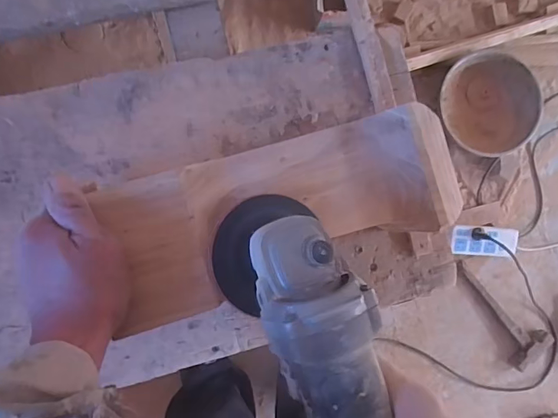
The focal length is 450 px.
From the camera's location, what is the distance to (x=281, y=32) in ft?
3.818

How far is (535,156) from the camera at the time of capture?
1288mm

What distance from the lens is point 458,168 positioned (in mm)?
1230

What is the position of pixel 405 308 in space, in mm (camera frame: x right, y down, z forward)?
(340, 267, 1217)

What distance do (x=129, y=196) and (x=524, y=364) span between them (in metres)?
1.303

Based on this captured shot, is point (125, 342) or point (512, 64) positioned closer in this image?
point (125, 342)

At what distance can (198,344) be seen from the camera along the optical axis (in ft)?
1.484

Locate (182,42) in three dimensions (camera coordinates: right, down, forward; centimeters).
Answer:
(-10.7, -18.5, 49.5)

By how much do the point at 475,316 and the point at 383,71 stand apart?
3.275 feet

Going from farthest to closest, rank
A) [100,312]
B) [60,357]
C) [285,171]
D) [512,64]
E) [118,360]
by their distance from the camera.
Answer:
[512,64] → [118,360] → [285,171] → [100,312] → [60,357]

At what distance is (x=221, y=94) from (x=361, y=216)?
0.634 ft

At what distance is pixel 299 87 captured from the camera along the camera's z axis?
476 mm

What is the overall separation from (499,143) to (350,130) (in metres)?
1.015

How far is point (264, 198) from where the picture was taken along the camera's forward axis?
1.158 feet

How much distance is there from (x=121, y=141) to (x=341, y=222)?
23.4 centimetres

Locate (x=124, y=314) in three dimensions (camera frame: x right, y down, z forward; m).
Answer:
(-0.109, 0.075, 0.314)

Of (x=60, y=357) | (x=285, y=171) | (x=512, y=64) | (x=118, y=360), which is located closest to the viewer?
(x=60, y=357)

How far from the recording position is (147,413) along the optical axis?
94.8cm

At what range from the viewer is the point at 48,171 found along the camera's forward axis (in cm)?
43.0

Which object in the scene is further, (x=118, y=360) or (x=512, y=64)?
(x=512, y=64)

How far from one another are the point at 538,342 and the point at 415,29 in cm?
92.1

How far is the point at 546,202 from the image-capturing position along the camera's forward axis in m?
1.298
